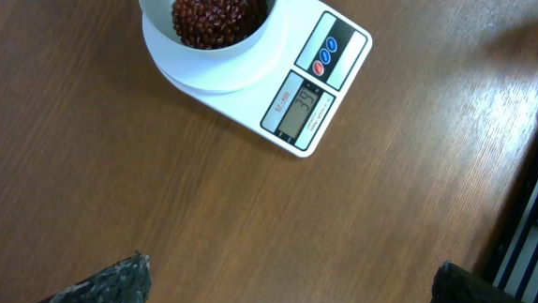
Query: my fingertips and the display near (303, 104): how far apart in centimeters? Answer in a sentence.
Result: The separation between the fingertips and the display near (303, 104) measures 24.5cm.
Query: Estimate how far the bowl near (159, 13) sits to the left or right of the gripper tips. Use centimeters. Answer in a sentence.
Result: The off-center distance of the bowl near (159, 13) from the gripper centerline is 12.3cm to the left.
Query: The gripper tips — how far from the scale near (276, 87) in centimeters? Answer in a sentence.
Result: Measured from the fingertips, the scale near (276, 87) is 24.9cm away.
Query: Moving forward 10cm along where it's aimed, does the hand stay short of the bowl near (159, 13)?
Result: yes
Query: Which direction along the image's vertical axis must the gripper shift to point at the bowl near (159, 13)? Answer in a sentence.
Result: Per the wrist feed, pointing the jaws at the bowl near (159, 13) needs a move up.
